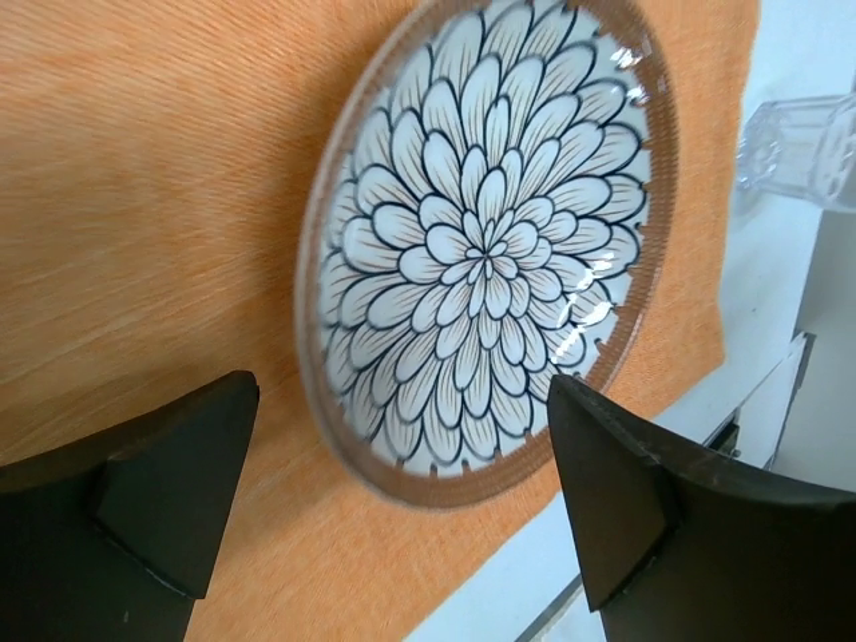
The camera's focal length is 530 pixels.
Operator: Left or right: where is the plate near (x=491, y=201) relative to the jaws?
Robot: right
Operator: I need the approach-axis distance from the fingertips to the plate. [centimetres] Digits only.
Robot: 9.4
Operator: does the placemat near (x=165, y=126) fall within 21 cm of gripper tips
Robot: Yes.
